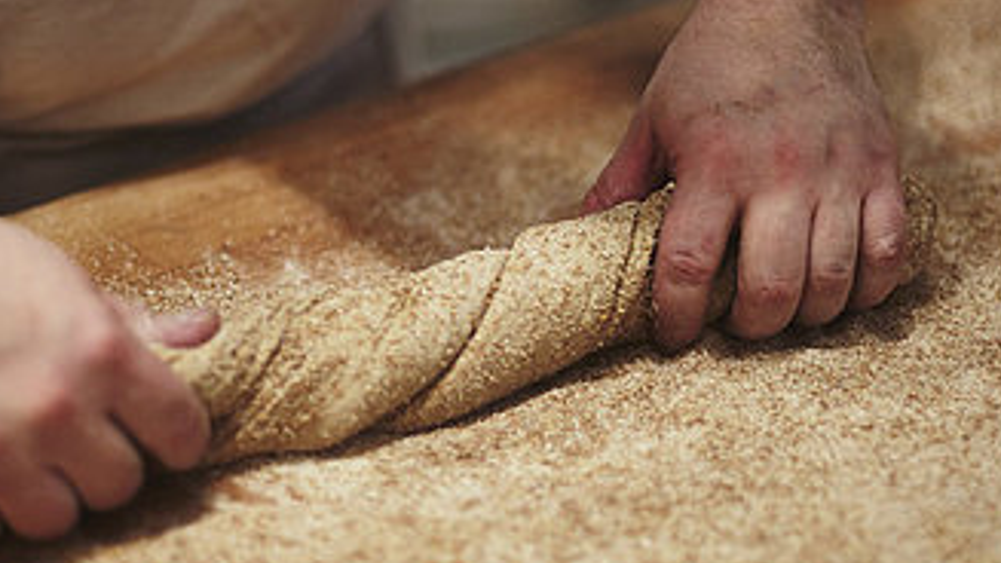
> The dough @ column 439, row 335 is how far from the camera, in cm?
~83.7 centimetres
